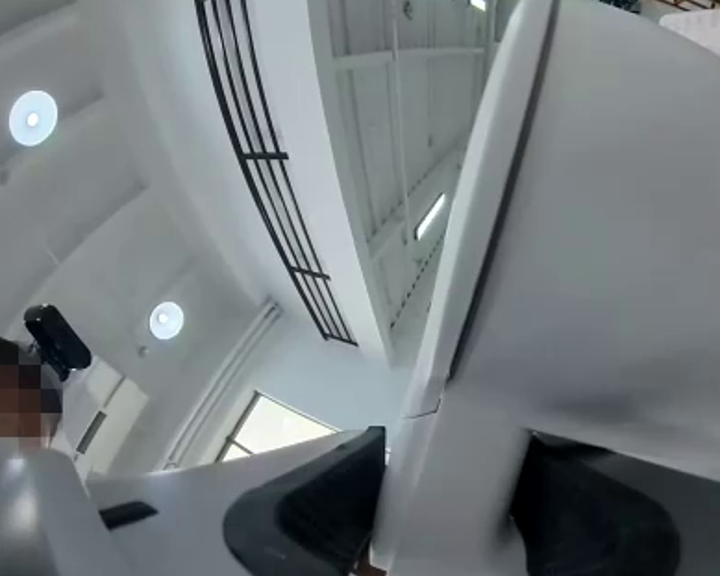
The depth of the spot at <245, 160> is 2.811m.
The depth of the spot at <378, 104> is 2.743m.
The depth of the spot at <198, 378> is 4.293m.
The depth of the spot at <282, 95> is 1.915m.
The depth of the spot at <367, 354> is 4.347m.
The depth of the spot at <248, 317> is 4.860m.
